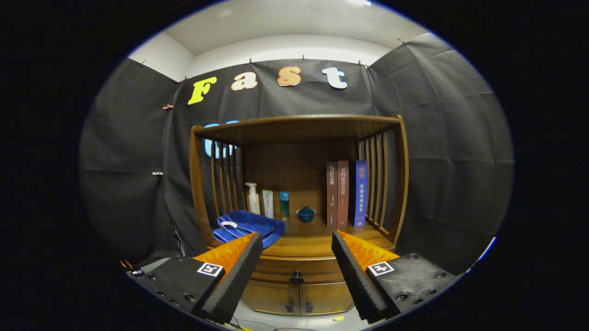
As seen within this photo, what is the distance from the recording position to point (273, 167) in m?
0.679

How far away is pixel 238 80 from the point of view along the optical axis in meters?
1.029

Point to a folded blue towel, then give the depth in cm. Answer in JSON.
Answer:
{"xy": [248, 226], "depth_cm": 40.2}

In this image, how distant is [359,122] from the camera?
0.327m

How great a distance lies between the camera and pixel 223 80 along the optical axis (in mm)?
1021

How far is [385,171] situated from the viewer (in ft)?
1.343

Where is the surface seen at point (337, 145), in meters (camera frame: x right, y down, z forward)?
(0.177, -0.133, 0.652)

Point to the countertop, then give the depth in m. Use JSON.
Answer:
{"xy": [317, 234], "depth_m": 0.454}

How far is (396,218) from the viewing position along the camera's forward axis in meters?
0.313

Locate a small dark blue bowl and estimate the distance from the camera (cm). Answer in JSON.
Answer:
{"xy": [305, 214], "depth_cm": 55.1}

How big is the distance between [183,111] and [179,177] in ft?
2.256

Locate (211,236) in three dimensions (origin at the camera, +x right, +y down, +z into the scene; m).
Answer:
(-0.262, 0.227, 0.361)

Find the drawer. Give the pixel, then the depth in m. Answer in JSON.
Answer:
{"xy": [294, 265], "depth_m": 0.310}

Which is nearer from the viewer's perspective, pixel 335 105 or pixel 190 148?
pixel 190 148

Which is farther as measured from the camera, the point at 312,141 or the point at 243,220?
the point at 312,141

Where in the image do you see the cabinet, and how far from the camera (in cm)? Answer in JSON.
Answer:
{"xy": [299, 193], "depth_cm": 67.2}

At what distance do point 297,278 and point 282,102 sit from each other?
1.174m

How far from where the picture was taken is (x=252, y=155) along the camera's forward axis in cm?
68.5

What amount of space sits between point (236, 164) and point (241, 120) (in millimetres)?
560

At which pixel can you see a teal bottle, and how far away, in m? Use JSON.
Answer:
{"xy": [284, 204], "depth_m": 0.587}

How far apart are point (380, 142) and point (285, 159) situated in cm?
40.5

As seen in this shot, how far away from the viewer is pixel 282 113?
101.4 centimetres

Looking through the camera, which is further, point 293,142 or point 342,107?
point 342,107
